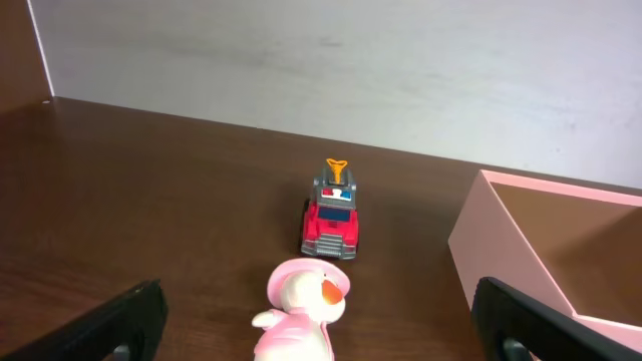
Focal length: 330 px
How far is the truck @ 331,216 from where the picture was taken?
Its depth is about 322 millimetres.

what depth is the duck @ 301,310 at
Estimated at 232 millimetres.

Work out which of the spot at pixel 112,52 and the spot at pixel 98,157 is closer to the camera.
The spot at pixel 98,157, it seems.

